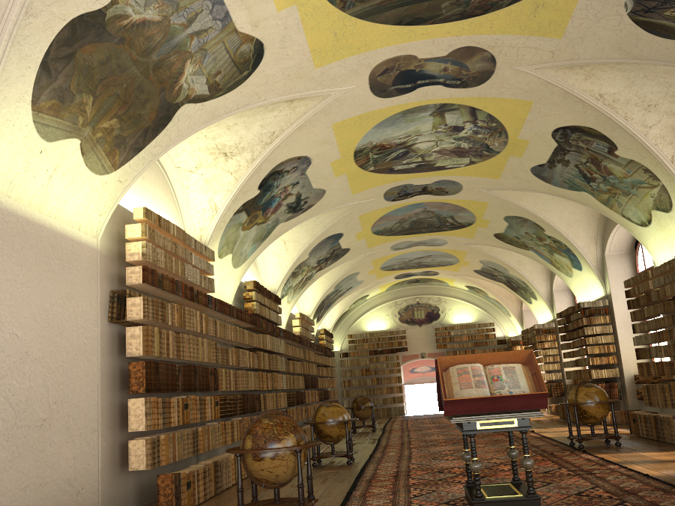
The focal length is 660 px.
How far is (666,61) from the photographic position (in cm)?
1091

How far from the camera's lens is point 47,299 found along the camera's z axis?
28.0 feet

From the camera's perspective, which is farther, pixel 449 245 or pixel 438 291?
pixel 438 291

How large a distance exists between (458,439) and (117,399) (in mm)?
11278

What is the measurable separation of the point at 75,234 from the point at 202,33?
3364 millimetres

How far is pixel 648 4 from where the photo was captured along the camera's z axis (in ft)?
32.2

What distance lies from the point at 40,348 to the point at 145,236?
2845 millimetres

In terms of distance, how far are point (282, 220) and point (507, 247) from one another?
37.9 feet

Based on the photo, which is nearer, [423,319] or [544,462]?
[544,462]

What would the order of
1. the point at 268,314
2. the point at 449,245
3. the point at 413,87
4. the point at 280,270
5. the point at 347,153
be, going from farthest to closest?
the point at 449,245
the point at 280,270
the point at 268,314
the point at 347,153
the point at 413,87

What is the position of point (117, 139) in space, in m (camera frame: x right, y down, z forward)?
(-3.19, -1.64, 9.62)

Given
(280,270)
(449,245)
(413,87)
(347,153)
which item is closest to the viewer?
(413,87)

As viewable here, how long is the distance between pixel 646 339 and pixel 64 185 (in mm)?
13215

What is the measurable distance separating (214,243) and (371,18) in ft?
21.7

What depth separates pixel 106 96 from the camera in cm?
884

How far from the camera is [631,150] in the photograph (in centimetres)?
1416

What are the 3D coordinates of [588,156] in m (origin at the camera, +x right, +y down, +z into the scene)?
(5.84, -2.24, 15.47)

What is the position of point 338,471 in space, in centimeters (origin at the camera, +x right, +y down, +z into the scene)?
(2, 457, 1387)

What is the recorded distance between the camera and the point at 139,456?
32.6 ft

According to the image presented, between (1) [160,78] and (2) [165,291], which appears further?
(2) [165,291]

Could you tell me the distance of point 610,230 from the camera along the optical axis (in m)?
20.6

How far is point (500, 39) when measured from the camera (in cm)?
1159

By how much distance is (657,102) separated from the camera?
12933mm
